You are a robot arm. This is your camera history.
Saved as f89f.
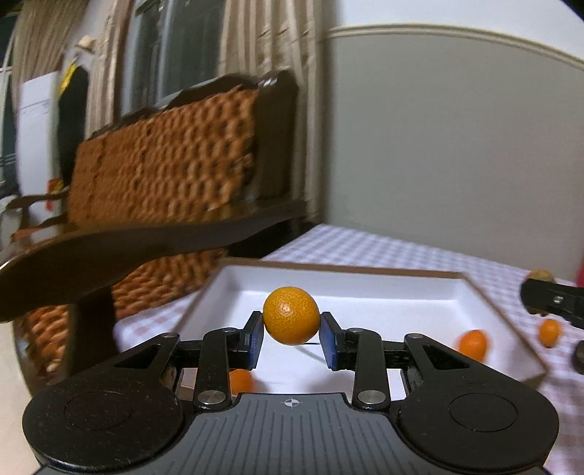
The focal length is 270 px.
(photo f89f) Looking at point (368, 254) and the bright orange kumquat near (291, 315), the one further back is point (368, 254).
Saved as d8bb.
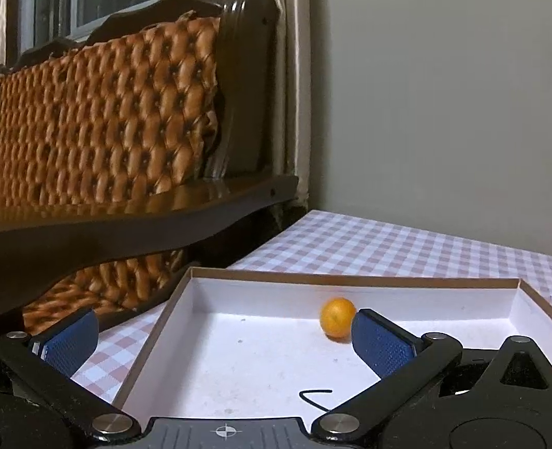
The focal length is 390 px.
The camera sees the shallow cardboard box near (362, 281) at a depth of 13.3 inches.
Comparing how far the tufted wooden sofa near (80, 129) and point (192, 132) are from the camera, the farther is the tufted wooden sofa near (80, 129).
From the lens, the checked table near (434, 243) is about 22.0 inches away.
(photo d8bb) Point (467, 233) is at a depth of 24.0 inches.
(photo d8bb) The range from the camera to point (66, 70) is 31.1 inches.
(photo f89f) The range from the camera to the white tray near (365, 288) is 13.4 inches.
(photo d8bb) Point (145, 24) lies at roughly 27.3 inches from the camera.
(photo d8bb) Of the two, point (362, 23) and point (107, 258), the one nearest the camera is point (107, 258).
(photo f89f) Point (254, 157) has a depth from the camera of 22.9 inches.
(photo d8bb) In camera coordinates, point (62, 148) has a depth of 30.0 inches.
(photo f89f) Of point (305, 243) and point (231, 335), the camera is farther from point (305, 243).
